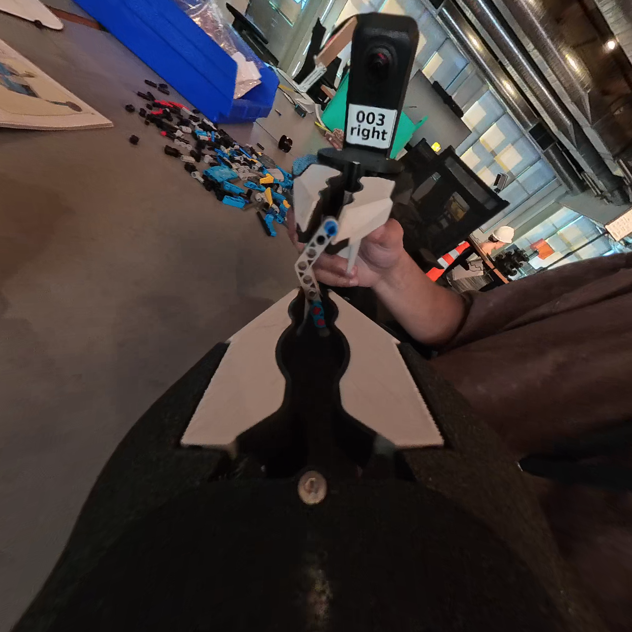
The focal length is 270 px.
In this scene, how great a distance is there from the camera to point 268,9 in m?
4.462

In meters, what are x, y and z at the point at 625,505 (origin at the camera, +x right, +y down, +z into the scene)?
(0.233, 0.143, 0.200)

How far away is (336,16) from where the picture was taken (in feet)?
16.305

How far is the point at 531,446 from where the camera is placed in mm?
260

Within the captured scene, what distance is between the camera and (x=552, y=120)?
4328 millimetres

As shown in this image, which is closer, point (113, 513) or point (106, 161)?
point (113, 513)

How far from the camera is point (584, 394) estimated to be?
0.821ft

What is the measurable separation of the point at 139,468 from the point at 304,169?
0.638 ft

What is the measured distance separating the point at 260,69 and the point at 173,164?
40.7 centimetres

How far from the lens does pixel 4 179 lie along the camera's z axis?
19.3cm

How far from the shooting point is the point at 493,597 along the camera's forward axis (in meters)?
0.039

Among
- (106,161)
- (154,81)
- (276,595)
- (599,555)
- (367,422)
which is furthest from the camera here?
(154,81)

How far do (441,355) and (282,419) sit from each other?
407 mm

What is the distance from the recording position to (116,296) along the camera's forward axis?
7.65 inches

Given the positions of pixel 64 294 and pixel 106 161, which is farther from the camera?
pixel 106 161

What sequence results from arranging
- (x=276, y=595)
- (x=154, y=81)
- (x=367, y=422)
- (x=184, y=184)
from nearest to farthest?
(x=276, y=595)
(x=367, y=422)
(x=184, y=184)
(x=154, y=81)

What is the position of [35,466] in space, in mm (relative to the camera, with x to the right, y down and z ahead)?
(-132, 71, 125)

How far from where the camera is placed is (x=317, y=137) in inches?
39.63

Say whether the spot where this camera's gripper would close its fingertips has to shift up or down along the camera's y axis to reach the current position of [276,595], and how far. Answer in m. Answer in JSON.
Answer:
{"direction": "down", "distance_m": 0.056}

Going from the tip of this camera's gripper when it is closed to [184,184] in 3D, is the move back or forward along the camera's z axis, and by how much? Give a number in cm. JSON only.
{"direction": "forward", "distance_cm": 17.0}

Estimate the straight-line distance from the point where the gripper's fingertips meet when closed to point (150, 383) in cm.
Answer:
12.7

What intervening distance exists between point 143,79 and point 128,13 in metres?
0.098

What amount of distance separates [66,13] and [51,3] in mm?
16

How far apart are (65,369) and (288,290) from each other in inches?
8.53

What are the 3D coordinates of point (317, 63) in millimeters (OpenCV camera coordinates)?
(7, -1224, 1286)

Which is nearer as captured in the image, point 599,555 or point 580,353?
point 599,555

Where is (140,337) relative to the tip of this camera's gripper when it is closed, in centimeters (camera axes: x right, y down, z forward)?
(-12.5, 3.0, 3.6)
